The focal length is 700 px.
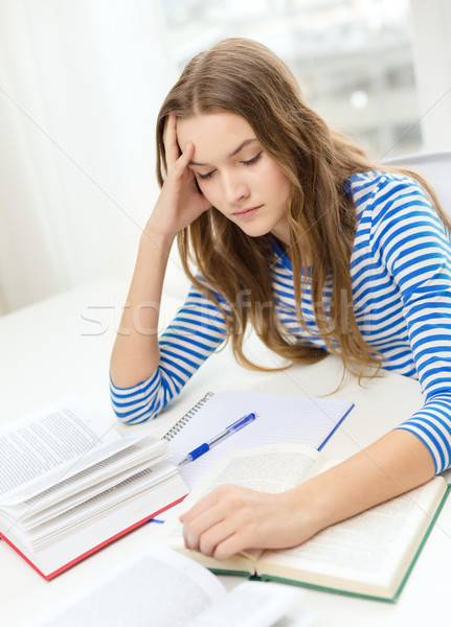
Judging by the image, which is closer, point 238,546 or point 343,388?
point 238,546

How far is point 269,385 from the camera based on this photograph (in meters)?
1.15

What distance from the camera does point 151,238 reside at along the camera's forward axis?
1201 millimetres

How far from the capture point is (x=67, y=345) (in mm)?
1527

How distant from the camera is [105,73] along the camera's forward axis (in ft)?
6.96

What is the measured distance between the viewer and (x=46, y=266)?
8.75 ft

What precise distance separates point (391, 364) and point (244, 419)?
0.93ft

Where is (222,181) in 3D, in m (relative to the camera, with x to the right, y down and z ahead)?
(0.00, -0.19, 1.02)

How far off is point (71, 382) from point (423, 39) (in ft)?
4.08

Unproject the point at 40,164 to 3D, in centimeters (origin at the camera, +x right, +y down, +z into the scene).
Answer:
(-66, -53, 252)

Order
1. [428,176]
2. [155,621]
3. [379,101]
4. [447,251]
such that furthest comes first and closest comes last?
[379,101] > [428,176] > [447,251] > [155,621]

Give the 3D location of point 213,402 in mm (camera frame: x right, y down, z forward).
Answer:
(-18, 141, 1106)

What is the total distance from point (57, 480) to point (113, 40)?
1587 mm

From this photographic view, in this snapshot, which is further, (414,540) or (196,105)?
(196,105)

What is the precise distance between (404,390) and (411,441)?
0.24 metres

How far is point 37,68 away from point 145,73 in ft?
1.71

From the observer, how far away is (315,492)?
0.73 m

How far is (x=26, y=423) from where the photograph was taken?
3.40 feet

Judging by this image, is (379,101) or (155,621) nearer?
(155,621)

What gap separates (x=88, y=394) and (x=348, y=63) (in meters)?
1.53

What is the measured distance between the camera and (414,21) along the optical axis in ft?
5.88

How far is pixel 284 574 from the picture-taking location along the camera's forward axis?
671 mm

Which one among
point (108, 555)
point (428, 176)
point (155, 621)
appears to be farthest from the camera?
point (428, 176)
